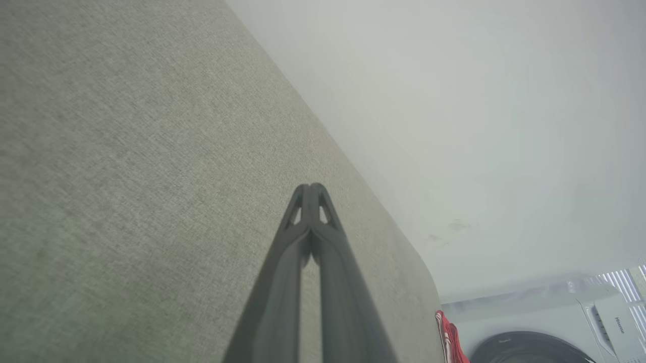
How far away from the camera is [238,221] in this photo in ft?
0.649

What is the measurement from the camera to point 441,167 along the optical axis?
72.4cm

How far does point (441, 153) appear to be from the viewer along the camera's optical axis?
2.287 feet

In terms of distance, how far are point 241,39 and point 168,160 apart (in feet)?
0.727

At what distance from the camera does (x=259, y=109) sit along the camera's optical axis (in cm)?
28.0

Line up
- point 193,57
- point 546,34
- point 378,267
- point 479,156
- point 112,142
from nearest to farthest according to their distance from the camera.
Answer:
point 112,142 → point 193,57 → point 378,267 → point 546,34 → point 479,156

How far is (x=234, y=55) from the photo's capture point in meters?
0.286

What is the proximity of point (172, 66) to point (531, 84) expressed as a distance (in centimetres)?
71.4

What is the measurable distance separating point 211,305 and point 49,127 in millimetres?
137

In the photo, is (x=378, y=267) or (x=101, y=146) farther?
(x=378, y=267)

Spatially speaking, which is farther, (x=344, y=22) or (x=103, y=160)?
(x=344, y=22)

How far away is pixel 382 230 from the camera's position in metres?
0.442

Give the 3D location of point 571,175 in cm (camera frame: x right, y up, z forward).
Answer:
(71.5, -0.7, 68.2)

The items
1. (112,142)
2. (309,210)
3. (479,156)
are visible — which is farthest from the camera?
(479,156)

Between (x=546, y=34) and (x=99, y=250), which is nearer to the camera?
(x=99, y=250)

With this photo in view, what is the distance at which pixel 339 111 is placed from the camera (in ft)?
2.166

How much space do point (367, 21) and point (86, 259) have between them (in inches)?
23.35

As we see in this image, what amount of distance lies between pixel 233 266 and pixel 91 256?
84 millimetres

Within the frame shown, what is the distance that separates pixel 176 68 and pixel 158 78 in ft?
0.080

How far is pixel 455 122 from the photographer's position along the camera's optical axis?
637 millimetres

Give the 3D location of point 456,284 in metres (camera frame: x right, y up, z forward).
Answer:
(0.579, -0.483, 1.057)

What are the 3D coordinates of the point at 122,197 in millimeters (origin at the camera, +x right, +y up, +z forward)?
(-117, -14, 139)

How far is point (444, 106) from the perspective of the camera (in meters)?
0.615
